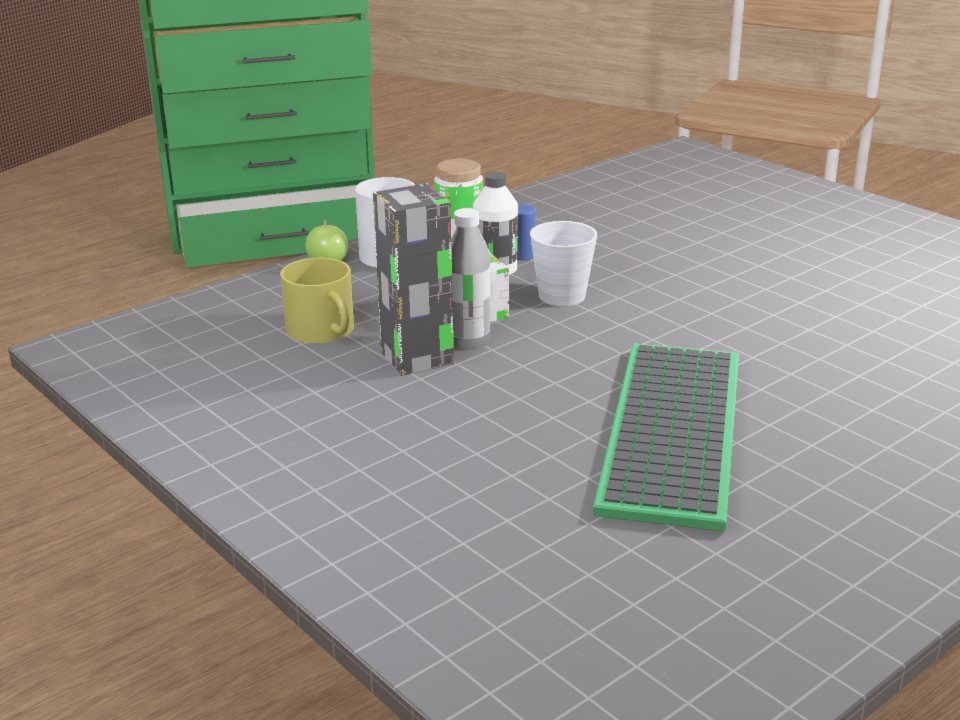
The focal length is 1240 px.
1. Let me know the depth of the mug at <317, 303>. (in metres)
Roughly 1.5 m.
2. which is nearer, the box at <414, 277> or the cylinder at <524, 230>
Closer: the box
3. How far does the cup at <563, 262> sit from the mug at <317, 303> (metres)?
~0.3 m
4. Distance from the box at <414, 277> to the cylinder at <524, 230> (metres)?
It comes to 0.4 m.
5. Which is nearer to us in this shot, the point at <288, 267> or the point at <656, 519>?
Closer: the point at <656, 519>
